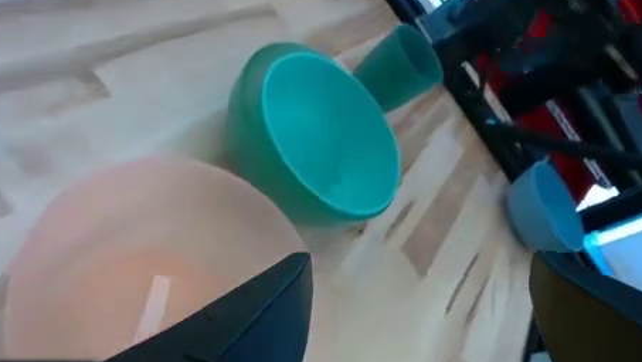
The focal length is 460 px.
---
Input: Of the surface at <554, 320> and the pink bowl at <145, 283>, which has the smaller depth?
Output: The surface at <554, 320> and the pink bowl at <145, 283> differ in depth, and the closer of them is the surface at <554, 320>.
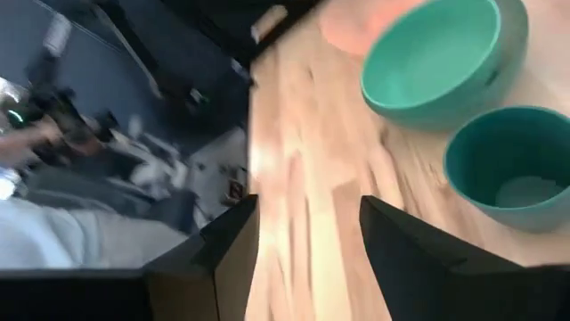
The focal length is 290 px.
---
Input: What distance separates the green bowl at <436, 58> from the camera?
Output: Measured from the camera, the green bowl at <436, 58> is 13.9 inches away.
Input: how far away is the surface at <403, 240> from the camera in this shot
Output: In camera coordinates, the surface at <403, 240> has a depth of 2.9 inches.
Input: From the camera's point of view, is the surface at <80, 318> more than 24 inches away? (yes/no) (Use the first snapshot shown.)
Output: no
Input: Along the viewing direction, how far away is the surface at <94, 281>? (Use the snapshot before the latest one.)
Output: The z-distance from the camera to the surface at <94, 281> is 11.6 inches.
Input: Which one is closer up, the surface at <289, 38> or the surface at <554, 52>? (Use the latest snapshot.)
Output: Depth-wise, of the surface at <289, 38> and the surface at <554, 52>, the nearer is the surface at <554, 52>.
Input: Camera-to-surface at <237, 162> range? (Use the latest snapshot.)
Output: The surface at <237, 162> has a depth from the camera of 23.5 inches.
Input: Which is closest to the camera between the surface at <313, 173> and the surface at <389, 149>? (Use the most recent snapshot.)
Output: Of the surface at <313, 173> and the surface at <389, 149>, the one in front from the camera's view is the surface at <389, 149>.
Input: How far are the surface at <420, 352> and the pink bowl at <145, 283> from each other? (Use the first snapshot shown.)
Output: The direct distance between the surface at <420, 352> and the pink bowl at <145, 283> works out to 10.7 inches.
